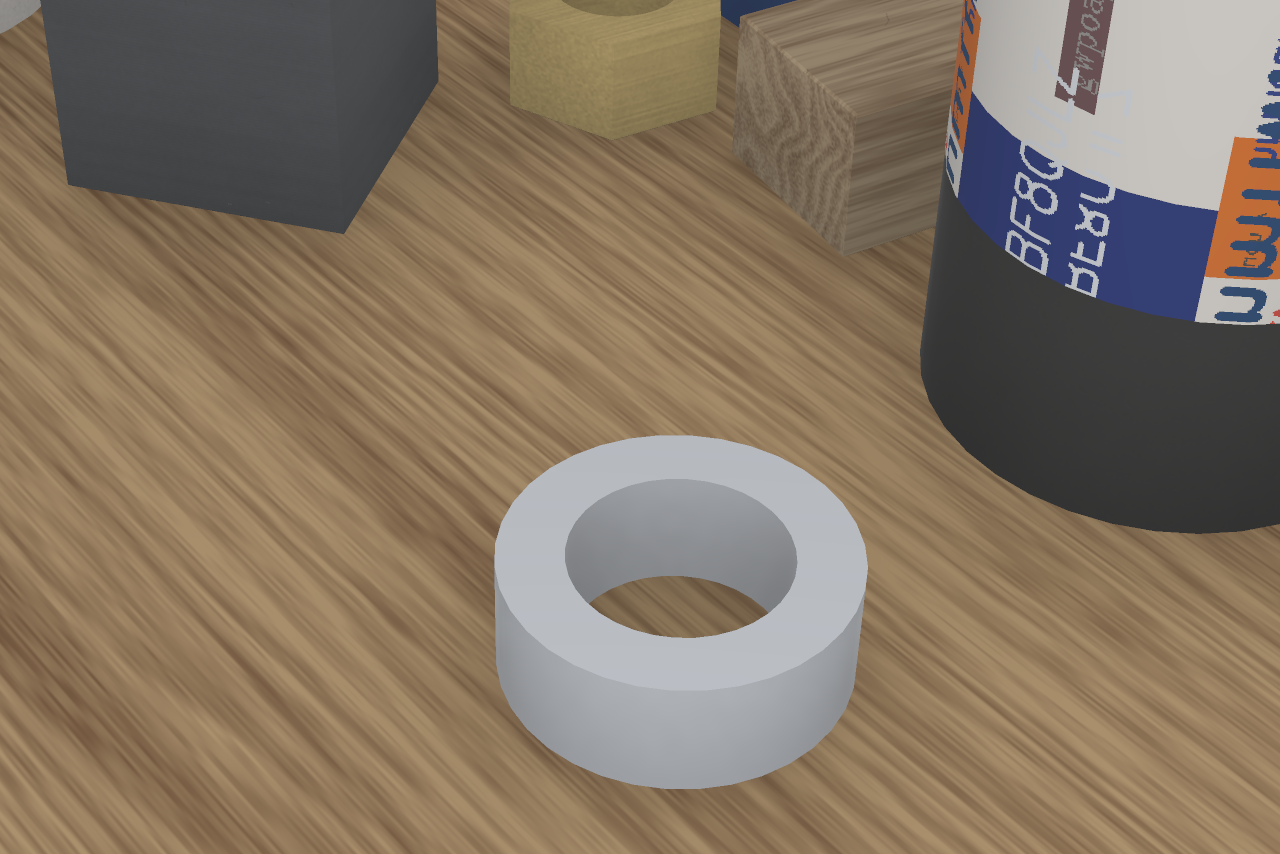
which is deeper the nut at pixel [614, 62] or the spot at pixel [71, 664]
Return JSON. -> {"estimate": "nut at pixel [614, 62]"}
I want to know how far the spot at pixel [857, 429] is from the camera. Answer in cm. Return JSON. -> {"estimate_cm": 38.7}
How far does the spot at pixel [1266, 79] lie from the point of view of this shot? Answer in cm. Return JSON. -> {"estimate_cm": 31.8}
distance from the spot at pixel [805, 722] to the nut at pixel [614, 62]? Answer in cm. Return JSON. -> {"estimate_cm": 15.3}
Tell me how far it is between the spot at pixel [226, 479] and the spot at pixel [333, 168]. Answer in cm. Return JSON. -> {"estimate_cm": 6.7}
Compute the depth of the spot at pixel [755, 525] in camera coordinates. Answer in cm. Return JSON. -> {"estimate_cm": 34.8}
